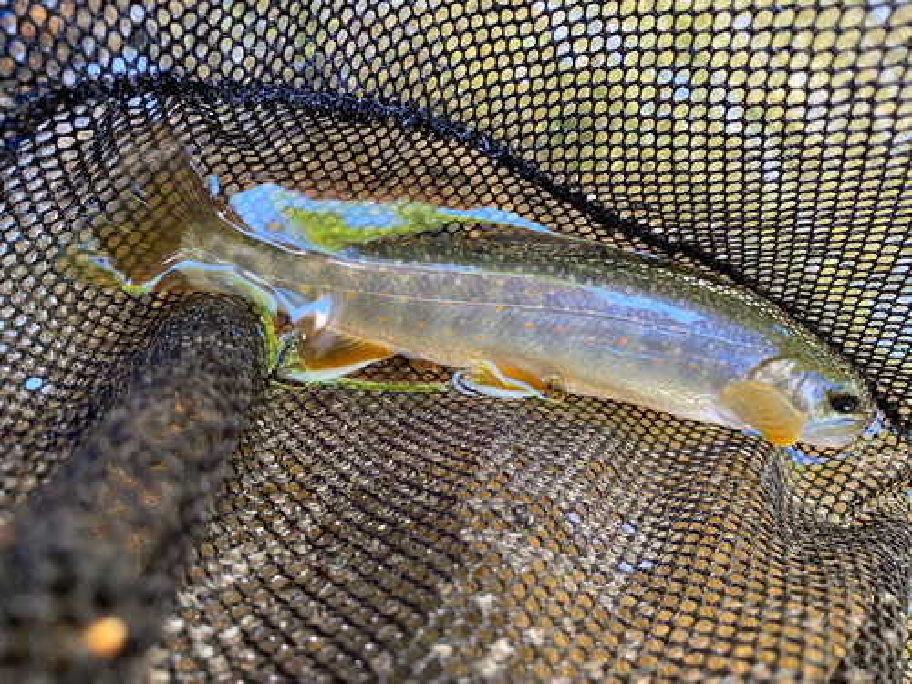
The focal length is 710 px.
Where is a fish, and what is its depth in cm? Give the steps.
Position in the image: (480, 301)
Opposite edges: (97, 219), (869, 394)
Apparent size = √((869 - 97)² + (394 - 219)²) = 792 px
Physical size ≈ 23.0 cm
Depth = focal length × physical size / apparent size = 710 × 23.0 / 792 = 20.6 cm
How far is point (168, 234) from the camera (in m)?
0.190
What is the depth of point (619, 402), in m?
0.220
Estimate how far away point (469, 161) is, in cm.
20.7
